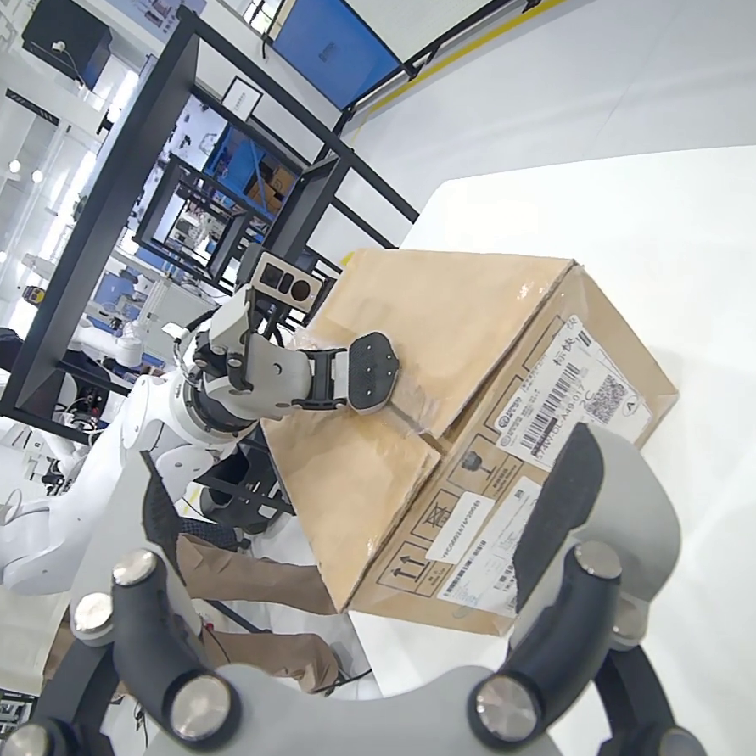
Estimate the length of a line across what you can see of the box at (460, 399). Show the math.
Actual span ≈ 24.1 cm
Endpoints: (325, 584), (565, 259)
Span in the image = √((565 − 325)² + (584 − 259)²) = 404 px
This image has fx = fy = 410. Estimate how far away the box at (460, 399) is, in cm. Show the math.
Depth = focal length × actual span ÷ span in the image = 410 × 24.1 ÷ 404 = 24.5 cm
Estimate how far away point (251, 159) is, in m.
2.854
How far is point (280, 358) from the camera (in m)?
0.306
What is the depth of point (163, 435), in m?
0.373
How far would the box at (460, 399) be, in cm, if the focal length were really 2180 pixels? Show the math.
Depth = focal length × actual span ÷ span in the image = 2180 × 24.1 ÷ 404 = 130.0 cm
